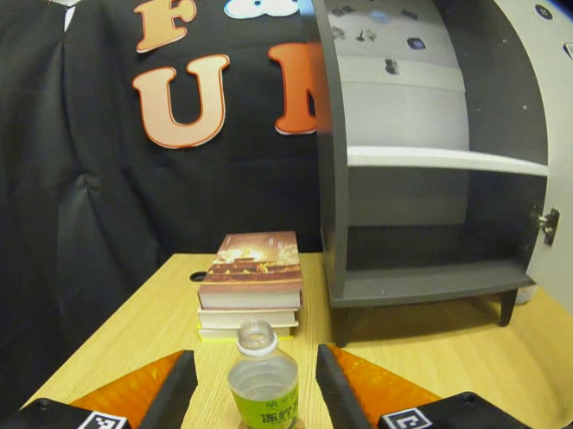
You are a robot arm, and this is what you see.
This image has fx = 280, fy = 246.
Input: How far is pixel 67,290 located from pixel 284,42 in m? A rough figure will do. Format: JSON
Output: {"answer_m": 1.09}
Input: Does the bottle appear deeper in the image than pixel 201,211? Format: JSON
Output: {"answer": false}
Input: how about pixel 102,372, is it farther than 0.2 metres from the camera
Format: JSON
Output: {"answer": true}
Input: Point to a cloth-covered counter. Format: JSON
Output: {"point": null}
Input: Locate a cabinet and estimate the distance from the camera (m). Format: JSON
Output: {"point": [436, 174], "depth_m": 0.55}
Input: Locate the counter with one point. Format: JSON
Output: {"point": [461, 356]}
